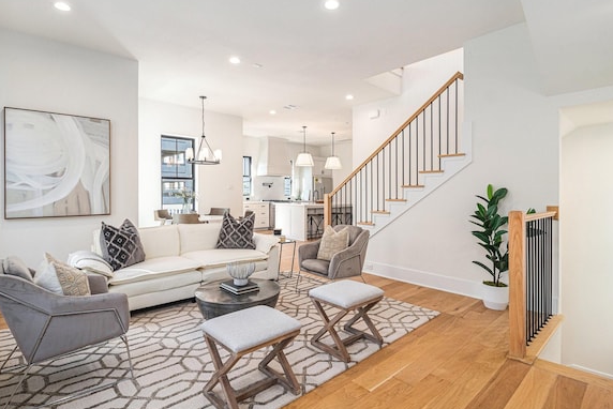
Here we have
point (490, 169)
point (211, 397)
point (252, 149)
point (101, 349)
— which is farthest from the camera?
point (252, 149)

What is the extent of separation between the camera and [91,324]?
83.2 inches

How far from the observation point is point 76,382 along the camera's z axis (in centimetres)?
219

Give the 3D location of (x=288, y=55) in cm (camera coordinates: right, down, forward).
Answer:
(-24, -198, 428)

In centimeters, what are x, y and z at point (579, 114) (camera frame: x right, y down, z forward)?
(303, -101, 367)

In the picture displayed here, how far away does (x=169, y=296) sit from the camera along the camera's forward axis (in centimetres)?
349

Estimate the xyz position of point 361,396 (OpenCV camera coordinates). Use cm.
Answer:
(34, 120, 208)

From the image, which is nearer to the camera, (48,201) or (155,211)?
(48,201)

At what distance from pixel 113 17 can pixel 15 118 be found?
1.68 metres

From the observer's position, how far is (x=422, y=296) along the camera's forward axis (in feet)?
13.5

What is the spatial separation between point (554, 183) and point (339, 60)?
2.95 m

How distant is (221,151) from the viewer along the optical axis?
23.9 feet

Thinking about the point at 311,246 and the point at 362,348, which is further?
the point at 311,246

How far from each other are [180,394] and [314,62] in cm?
412

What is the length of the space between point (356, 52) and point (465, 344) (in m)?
3.52

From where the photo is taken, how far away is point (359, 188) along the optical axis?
6.36m

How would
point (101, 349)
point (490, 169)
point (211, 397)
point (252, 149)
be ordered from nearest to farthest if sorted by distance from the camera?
point (211, 397)
point (101, 349)
point (490, 169)
point (252, 149)

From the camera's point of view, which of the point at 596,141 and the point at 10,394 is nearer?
the point at 10,394

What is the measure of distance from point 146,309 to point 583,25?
4.81 meters

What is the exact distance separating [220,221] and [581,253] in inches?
216

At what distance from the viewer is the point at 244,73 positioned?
494 centimetres

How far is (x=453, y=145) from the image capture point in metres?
5.41

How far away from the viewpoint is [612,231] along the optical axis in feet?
13.6
